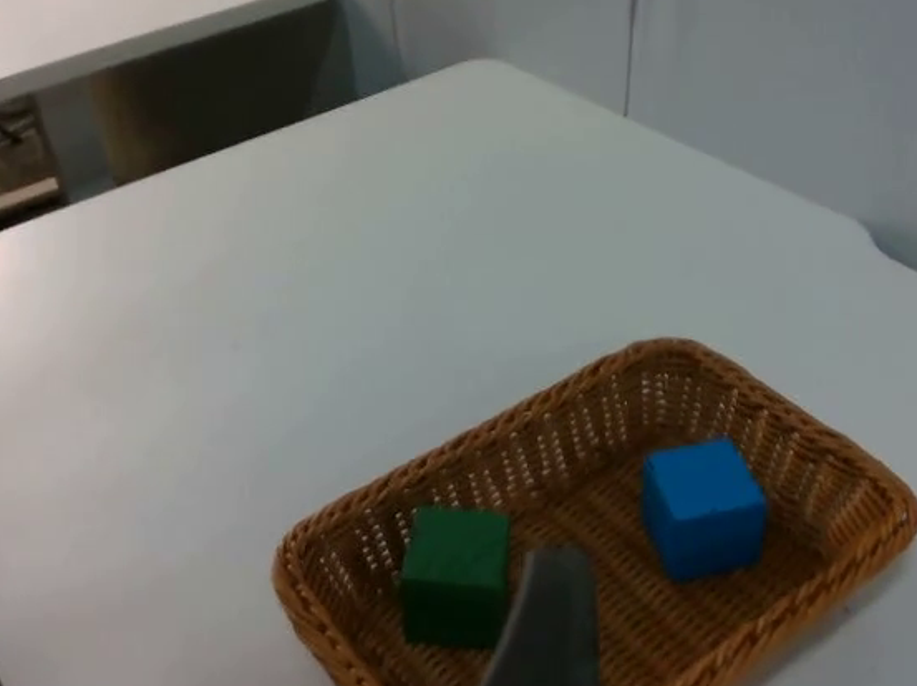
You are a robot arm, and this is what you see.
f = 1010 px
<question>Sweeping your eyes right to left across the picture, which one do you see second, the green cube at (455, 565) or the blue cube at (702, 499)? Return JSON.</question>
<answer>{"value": "the green cube"}</answer>
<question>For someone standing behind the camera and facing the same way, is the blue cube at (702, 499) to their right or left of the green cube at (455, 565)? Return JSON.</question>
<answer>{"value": "right"}</answer>
